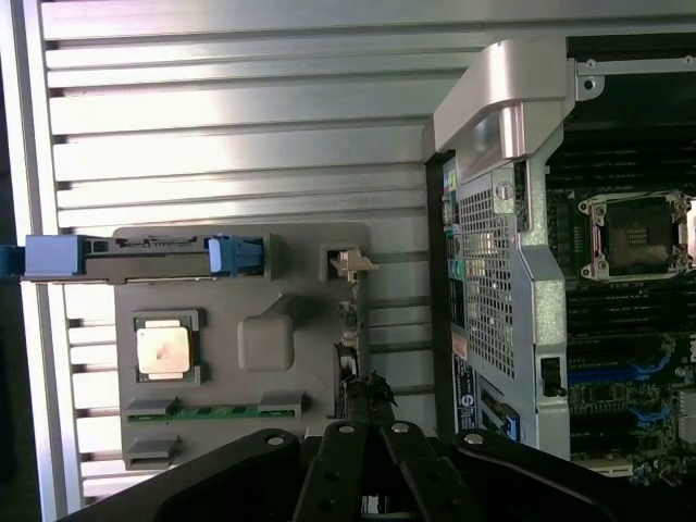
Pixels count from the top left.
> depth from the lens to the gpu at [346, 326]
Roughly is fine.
30 cm
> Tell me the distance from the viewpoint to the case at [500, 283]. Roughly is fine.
25 cm
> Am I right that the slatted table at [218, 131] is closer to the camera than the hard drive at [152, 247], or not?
no
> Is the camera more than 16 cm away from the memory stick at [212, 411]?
yes
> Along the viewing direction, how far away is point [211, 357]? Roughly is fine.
37 cm
